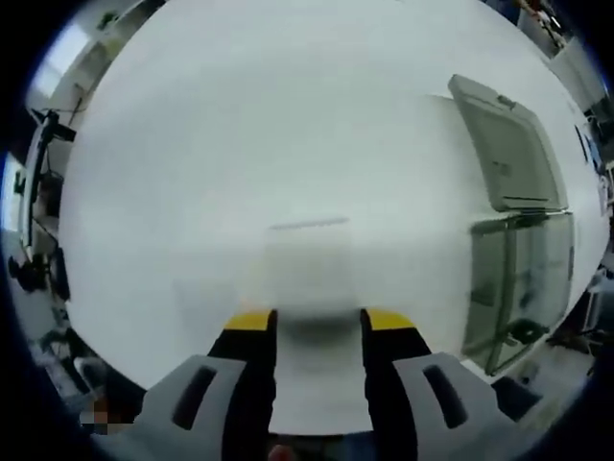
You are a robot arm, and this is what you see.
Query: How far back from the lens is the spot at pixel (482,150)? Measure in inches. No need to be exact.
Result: 4 inches
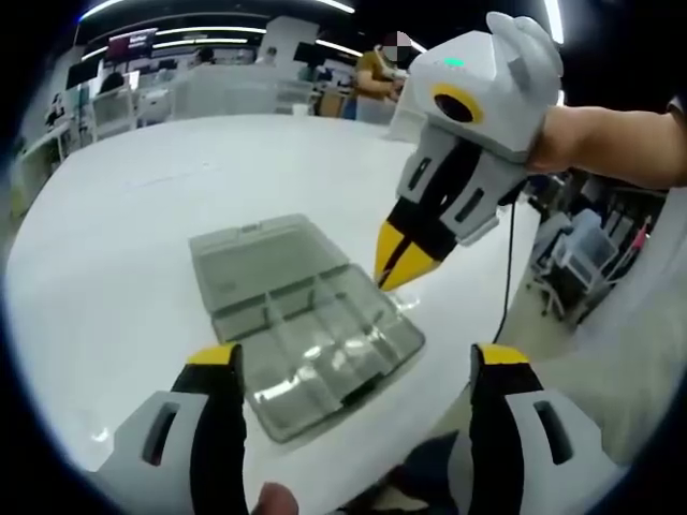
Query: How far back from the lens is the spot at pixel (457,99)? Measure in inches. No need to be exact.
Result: 3 inches
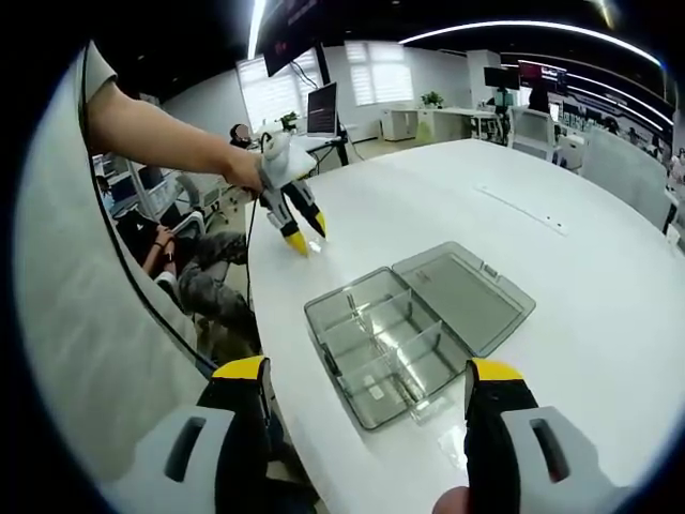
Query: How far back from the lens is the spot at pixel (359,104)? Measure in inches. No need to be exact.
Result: 159 inches
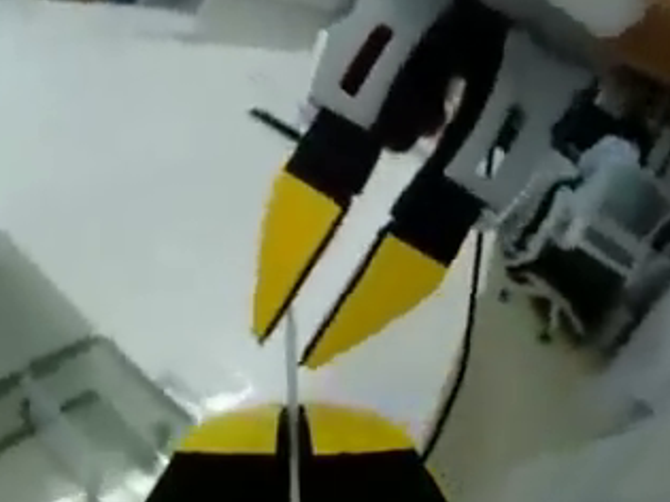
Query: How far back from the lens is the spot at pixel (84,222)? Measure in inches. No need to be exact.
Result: 13 inches
